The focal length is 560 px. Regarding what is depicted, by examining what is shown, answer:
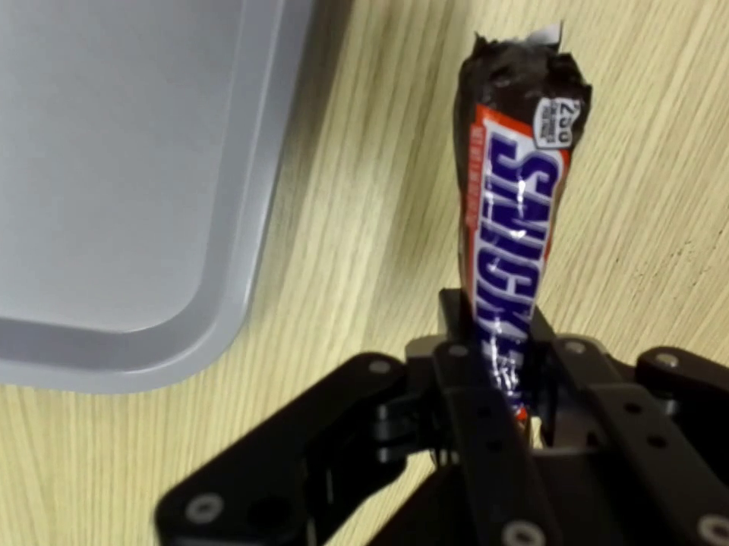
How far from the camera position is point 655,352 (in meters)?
0.13

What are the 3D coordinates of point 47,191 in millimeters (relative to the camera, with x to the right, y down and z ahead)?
(-112, -29, 201)

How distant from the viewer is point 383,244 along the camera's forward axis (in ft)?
0.73

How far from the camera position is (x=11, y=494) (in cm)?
27.7

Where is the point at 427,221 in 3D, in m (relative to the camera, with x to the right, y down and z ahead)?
(0.025, -0.021, 0.220)

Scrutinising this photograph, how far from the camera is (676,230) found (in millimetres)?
230

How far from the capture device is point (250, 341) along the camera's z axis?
0.24 metres

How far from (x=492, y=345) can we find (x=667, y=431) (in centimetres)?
5.3

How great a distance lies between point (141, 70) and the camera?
185 mm

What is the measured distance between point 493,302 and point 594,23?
11.5cm

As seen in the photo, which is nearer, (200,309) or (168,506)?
(168,506)

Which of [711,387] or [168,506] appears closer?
[168,506]

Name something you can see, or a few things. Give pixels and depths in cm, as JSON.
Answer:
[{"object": "gray tray", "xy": [220, 303], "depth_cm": 21.7}, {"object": "pale wood table", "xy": [692, 250], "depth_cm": 23.5}]

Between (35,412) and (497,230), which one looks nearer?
(497,230)

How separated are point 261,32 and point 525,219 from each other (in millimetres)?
103

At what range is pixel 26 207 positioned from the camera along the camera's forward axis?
204 millimetres

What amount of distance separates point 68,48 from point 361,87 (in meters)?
0.09

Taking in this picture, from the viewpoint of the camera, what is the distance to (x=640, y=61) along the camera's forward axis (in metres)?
0.19
